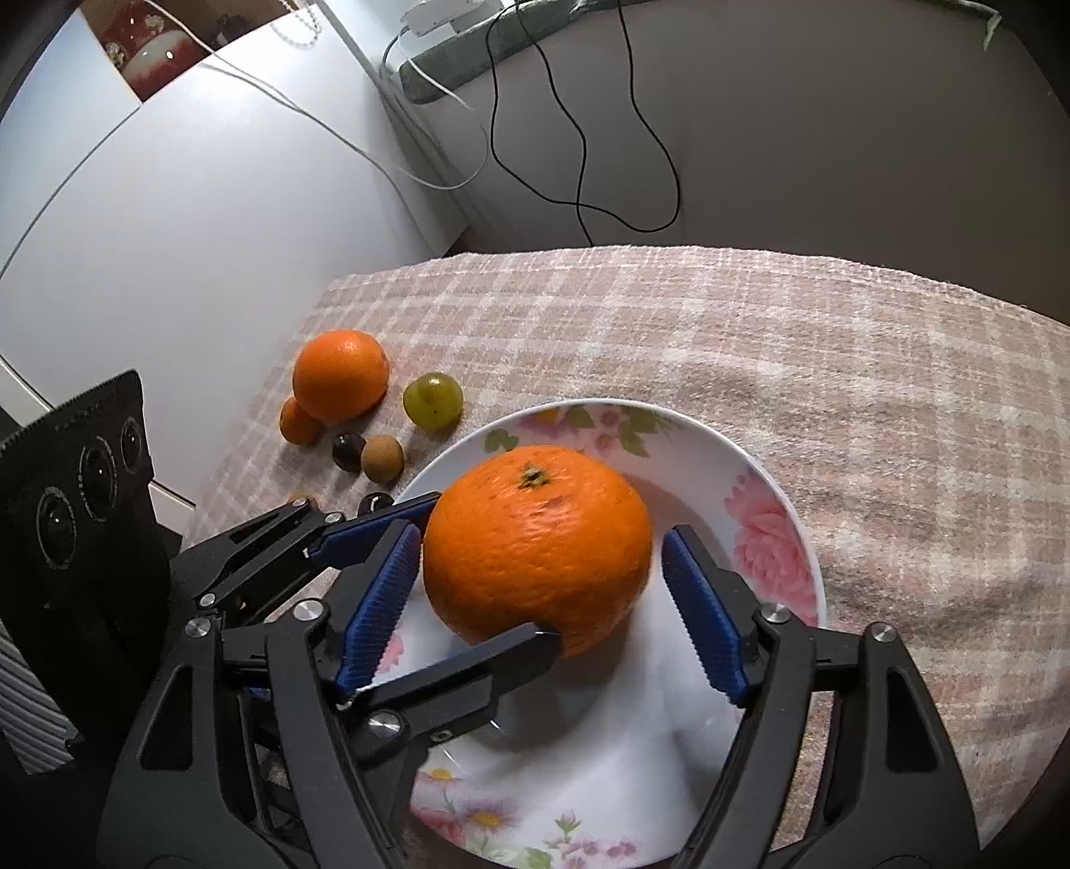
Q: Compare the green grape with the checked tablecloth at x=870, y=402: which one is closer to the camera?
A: checked tablecloth
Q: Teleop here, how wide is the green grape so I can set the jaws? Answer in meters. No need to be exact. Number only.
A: 0.03
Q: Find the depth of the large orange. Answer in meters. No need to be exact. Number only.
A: 0.10
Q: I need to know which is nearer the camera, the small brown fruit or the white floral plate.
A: white floral plate
